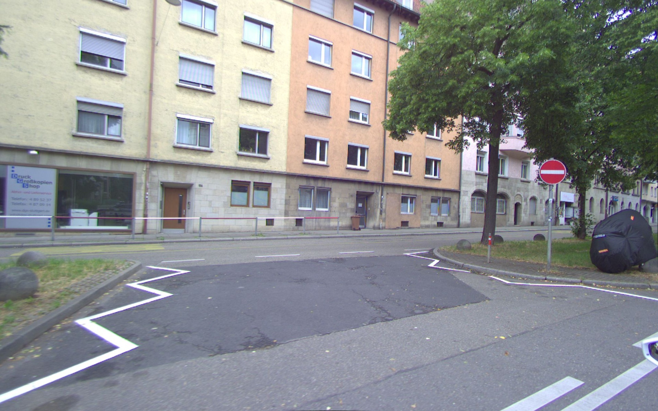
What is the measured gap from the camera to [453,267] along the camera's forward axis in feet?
29.6

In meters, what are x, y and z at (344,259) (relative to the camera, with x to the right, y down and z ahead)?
(0.36, 1.38, 9.32)

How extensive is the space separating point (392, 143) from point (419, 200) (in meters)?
4.69

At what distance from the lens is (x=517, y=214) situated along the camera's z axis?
1275 inches

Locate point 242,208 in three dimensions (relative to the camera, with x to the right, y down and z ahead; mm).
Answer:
(-4795, 41, 18270)

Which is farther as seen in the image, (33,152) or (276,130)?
(276,130)

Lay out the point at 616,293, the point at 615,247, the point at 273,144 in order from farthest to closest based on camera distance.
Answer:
the point at 273,144 → the point at 615,247 → the point at 616,293

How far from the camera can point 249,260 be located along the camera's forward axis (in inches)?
341

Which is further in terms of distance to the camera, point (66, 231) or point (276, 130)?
point (276, 130)

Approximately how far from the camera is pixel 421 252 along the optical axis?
11.7m

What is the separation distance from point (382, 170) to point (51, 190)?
1790cm

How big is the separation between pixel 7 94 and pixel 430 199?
27.2 metres

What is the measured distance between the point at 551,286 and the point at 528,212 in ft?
100

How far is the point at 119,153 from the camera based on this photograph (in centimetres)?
1528

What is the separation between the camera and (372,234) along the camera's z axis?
1919 cm

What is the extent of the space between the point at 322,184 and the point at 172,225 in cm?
865

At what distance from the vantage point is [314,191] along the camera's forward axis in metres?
20.5

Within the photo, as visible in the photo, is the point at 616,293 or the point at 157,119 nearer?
the point at 616,293

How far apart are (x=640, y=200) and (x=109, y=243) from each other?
69074 mm

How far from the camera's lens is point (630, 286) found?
6.83 meters

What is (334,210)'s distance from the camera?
69.9ft

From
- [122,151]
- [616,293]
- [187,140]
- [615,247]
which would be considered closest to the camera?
[616,293]

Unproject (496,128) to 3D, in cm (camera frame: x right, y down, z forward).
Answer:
(606, -280, 1243)
